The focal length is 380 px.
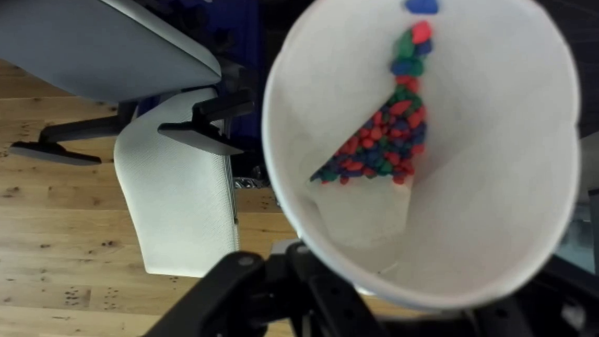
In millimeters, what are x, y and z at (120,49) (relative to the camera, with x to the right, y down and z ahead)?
(-419, -279, 902)

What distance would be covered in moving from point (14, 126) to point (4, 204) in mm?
375

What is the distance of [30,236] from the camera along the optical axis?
170.3 centimetres

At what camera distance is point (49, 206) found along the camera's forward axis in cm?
171.7

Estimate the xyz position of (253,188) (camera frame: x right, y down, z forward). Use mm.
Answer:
(-191, 83, 1582)

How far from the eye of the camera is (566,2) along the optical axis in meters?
1.421

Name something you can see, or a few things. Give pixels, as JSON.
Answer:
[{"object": "tilted cup", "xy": [461, 143]}]

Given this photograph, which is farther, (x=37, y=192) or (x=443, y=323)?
(x=37, y=192)

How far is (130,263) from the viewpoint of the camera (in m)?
1.609

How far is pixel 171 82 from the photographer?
1039 mm

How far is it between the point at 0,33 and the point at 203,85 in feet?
1.536

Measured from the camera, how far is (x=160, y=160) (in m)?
1.074

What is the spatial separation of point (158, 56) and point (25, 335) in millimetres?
1468

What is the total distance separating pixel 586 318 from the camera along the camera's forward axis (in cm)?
9.5

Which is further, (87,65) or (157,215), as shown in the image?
(157,215)

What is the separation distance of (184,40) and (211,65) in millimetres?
95

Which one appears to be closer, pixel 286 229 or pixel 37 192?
pixel 286 229

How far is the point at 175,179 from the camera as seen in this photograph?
1067 millimetres
